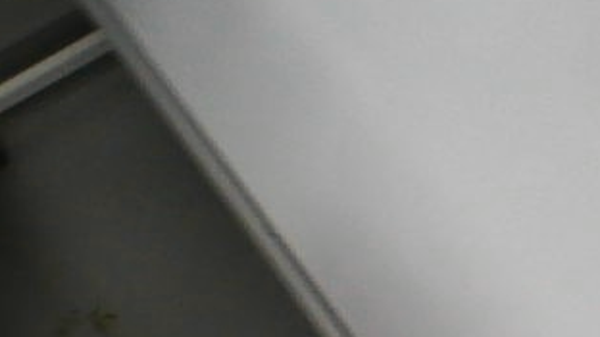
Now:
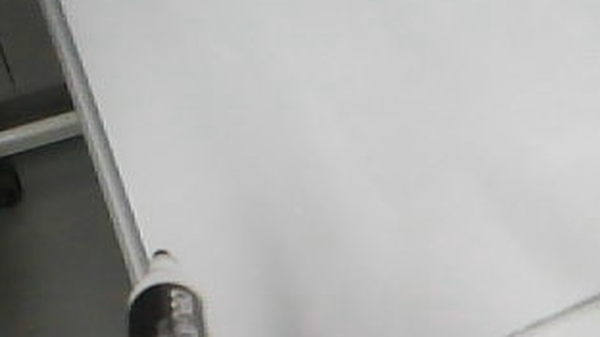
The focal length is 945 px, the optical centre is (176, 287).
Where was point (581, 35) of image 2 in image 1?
out of view
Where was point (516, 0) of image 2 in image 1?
out of view
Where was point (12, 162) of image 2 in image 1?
out of view
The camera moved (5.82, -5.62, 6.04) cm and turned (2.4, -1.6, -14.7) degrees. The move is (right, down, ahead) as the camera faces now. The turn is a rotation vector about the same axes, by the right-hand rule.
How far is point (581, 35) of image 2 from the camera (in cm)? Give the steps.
In image 1: out of view, so can't triangulate
Depth by eye ≈ 26.9 cm
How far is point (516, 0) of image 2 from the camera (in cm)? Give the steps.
In image 1: out of view, so can't triangulate
Depth by eye ≈ 28.6 cm
